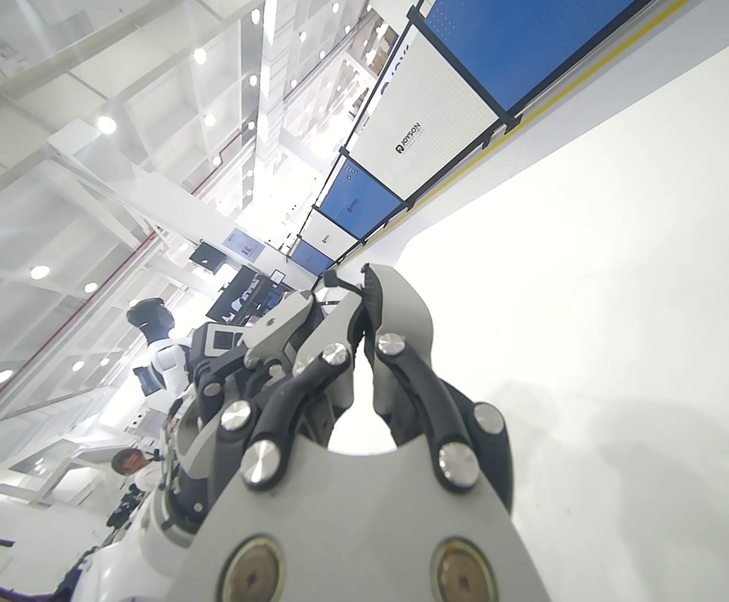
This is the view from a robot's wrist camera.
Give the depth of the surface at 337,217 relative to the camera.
Close to 377.1 centimetres.
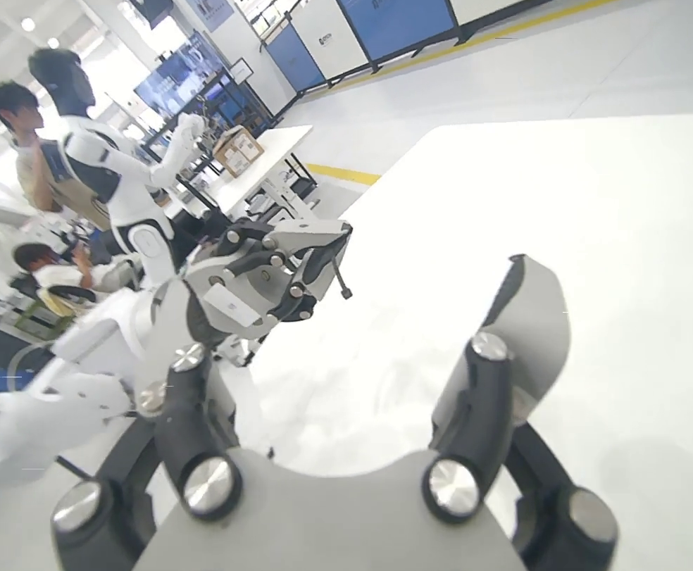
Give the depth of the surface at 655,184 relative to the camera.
Close to 30.6 centimetres.
